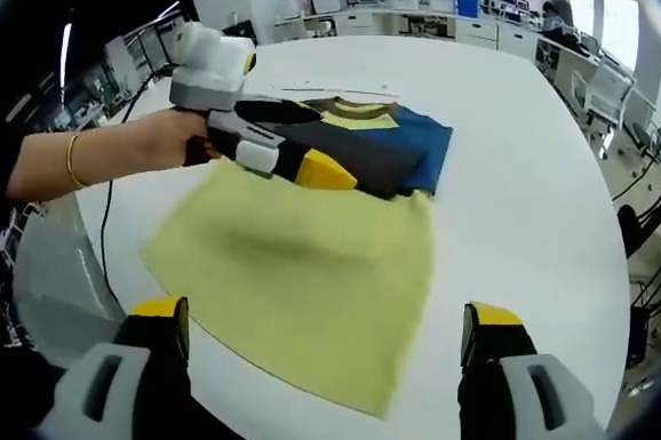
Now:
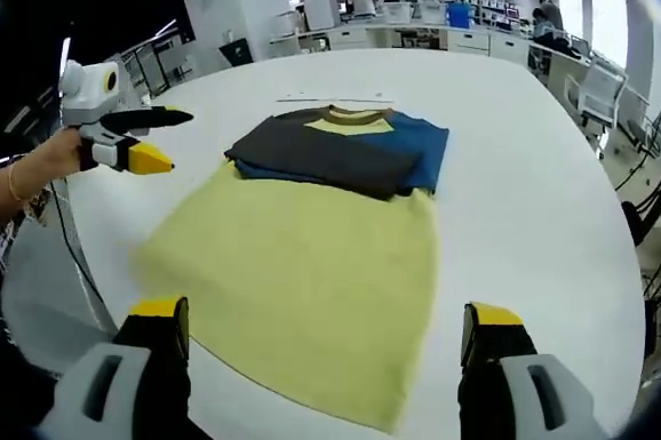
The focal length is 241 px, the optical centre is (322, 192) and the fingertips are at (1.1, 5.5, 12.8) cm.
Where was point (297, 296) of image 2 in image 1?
[299, 290]
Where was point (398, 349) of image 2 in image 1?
[391, 341]
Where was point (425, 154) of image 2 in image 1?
[428, 154]
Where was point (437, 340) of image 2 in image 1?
[432, 336]
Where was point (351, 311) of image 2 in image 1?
[349, 305]
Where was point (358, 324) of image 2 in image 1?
[355, 317]
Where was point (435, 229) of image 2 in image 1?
[433, 230]
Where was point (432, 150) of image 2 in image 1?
[435, 149]
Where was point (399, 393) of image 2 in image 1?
[390, 381]
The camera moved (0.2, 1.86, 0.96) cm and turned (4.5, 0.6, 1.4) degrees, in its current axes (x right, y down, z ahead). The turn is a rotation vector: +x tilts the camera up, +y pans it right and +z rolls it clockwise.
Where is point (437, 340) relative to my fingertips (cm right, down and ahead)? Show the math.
Match in image 1: (432, 336)
Lens distortion: significant, but it mostly cancels in the depth
With the camera's turn undone = (432, 336) rotated by (-4.5, -0.6, -1.4) degrees = (438, 359)
Disparity in y = 359 - 340 = 19 px
Pixels from centre = 359 - 192 = 167 px
Depth = (focal length * move down - pixels from centre * move ahead) / disparity = (241 * 1.86 - 167 * 0.96) / 19 = (448.26 - 160.32) / 19 = 287.94 / 19 = 15.2 cm
Right of the camera ≈ 9.3 cm
Down from the camera ≈ 12.0 cm
From the fingertips = (right, down, depth) - fingertips = (9.3, 12.0, 15.2) - (1.1, 5.5, 12.8) = (8.2, 6.5, 2.4) cm
If I closed now, would that point be between the fingertips? no
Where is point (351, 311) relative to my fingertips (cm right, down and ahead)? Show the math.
Match in image 1: (349, 305)
Lens distortion: small
With the camera's turn undone = (349, 305) rotated by (-4.5, -0.6, -1.4) degrees = (351, 328)
Disparity in y = 328 - 311 = 17 px
Pixels from centre = 328 - 192 = 136 px
Depth = (focal length * move down - pixels from centre * move ahead) / disparity = (241 * 1.86 - 136 * 0.96) / 17 = (448.26 - 130.56) / 17 = 317.7 / 17 = 18.7 cm
Right of the camera ≈ 2.5 cm
Down from the camera ≈ 10.2 cm
From the fingertips = (right, down, depth) - fingertips = (2.5, 10.2, 18.7) - (1.1, 5.5, 12.8) = (1.4, 4.7, 5.9) cm
If I closed now, would that point be between the fingertips? no
